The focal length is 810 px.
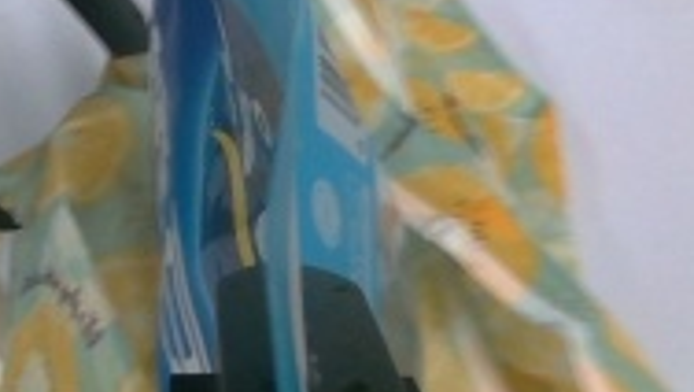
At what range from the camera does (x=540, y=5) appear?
0.39m

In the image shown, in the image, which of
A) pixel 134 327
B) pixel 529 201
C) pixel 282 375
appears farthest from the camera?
pixel 529 201

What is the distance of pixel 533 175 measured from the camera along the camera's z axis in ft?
1.17

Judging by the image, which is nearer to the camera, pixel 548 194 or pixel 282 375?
pixel 282 375

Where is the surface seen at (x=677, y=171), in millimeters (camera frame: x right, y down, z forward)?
(136, -8, 366)

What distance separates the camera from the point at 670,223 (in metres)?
0.36

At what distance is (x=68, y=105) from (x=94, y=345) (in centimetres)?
17.3

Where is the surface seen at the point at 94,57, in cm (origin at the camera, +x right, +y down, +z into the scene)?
(-12.0, -6.6, 37.6)

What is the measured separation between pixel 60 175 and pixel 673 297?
249mm

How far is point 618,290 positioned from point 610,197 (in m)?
0.04

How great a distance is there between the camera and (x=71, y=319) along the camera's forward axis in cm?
23.4

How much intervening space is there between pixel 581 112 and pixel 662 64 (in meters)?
0.04

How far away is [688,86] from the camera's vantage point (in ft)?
1.24

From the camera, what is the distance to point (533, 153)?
0.36 metres

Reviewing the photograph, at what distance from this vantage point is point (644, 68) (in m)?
0.38

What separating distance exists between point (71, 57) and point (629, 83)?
251 millimetres

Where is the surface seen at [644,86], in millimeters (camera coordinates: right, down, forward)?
(125, -45, 377)

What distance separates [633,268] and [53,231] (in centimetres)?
23.6

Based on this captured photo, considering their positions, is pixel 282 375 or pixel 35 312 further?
pixel 35 312

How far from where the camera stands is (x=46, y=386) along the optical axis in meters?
0.24

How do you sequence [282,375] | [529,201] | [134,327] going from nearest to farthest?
[282,375] < [134,327] < [529,201]

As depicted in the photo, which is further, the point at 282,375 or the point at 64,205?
the point at 64,205

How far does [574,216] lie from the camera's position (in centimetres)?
35.9
